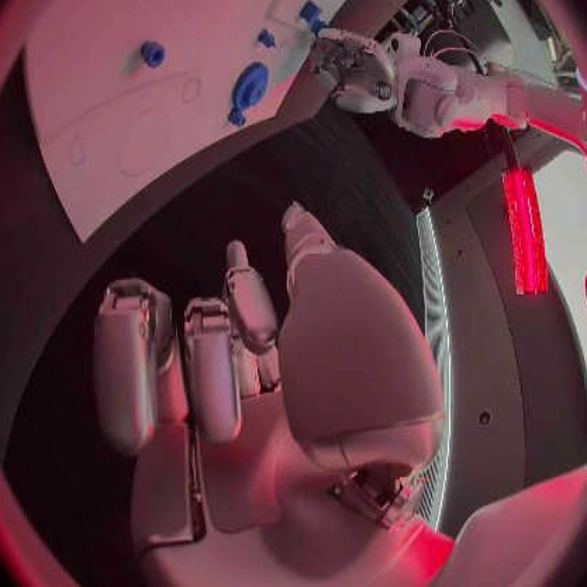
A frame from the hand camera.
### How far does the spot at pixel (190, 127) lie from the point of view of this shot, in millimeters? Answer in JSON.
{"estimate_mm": 168}

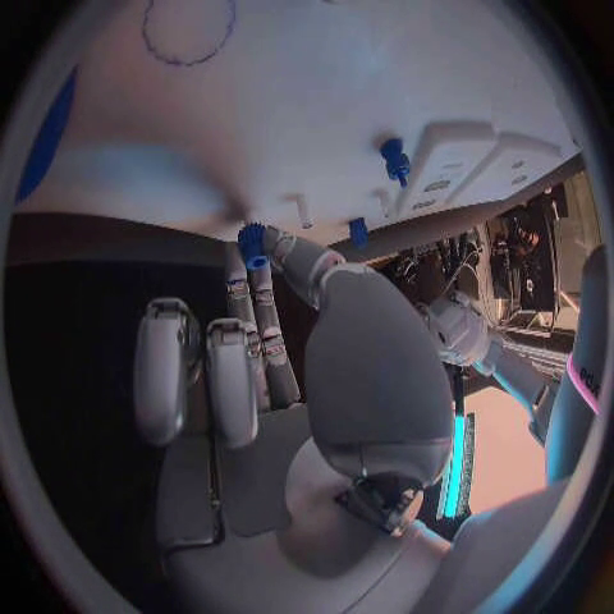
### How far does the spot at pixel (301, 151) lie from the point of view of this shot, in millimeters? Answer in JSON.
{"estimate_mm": 73}

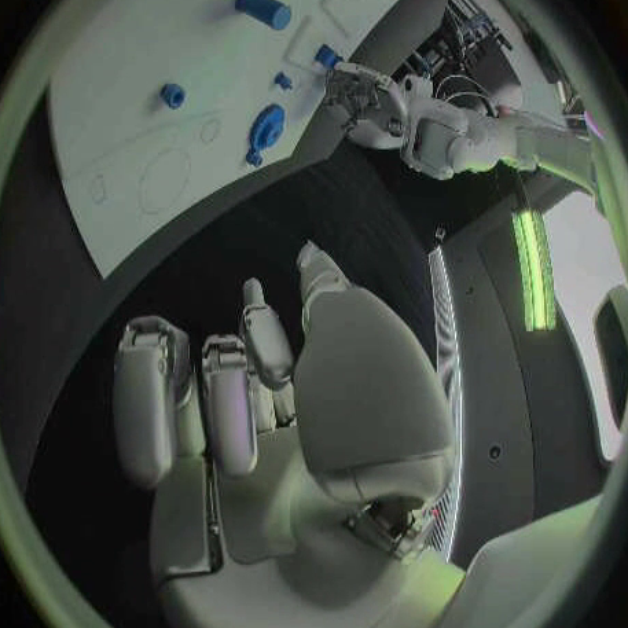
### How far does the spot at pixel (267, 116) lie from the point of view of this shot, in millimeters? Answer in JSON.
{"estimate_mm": 181}

